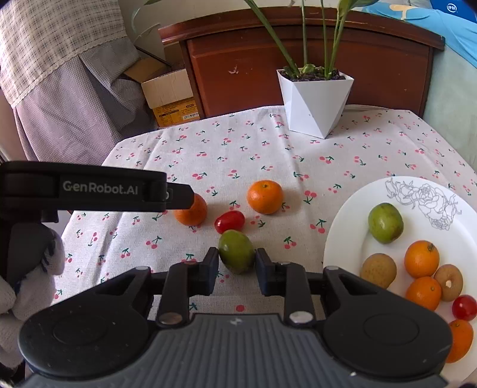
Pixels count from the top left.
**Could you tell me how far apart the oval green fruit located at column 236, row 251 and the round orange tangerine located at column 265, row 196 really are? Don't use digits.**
three inches

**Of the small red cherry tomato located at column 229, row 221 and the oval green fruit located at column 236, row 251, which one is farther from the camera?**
the small red cherry tomato

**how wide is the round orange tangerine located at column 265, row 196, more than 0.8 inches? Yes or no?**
yes

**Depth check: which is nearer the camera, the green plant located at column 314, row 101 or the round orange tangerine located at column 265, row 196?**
the round orange tangerine

